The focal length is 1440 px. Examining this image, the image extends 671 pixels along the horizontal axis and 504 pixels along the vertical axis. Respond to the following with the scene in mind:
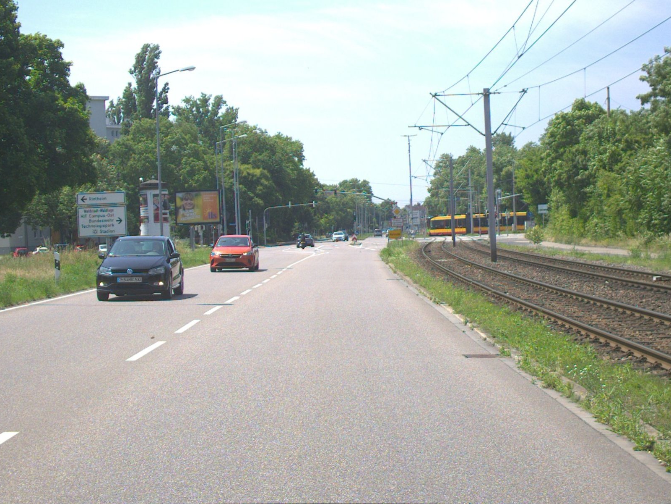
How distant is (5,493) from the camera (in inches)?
333

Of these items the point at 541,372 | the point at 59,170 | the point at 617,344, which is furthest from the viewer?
the point at 59,170

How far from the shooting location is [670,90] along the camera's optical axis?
221 feet

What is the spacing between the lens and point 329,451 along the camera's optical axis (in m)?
10.0

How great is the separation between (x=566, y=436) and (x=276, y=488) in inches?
116

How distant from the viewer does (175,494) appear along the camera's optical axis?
8.41m

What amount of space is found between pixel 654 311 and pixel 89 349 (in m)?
11.4

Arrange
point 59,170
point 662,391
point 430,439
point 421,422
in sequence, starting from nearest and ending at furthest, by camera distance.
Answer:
1. point 430,439
2. point 421,422
3. point 662,391
4. point 59,170

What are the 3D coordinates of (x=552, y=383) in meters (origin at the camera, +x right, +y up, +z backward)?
(2.17, -1.31, -14.45)

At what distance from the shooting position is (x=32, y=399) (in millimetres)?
13203

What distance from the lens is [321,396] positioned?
1333 cm

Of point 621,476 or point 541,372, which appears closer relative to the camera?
point 621,476

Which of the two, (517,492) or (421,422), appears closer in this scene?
(517,492)

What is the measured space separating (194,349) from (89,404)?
239 inches

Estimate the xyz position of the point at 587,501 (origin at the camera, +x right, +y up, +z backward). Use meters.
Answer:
(1.44, -1.42, -8.25)

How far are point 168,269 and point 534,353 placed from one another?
1672 centimetres

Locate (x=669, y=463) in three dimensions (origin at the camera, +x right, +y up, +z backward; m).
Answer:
(2.15, -1.35, -9.27)

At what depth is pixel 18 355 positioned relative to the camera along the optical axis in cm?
1809

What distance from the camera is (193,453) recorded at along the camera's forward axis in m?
9.92

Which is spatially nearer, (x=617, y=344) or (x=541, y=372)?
(x=541, y=372)

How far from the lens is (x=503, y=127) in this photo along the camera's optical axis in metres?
61.5

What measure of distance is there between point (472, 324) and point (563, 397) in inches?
412

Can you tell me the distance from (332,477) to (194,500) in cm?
112
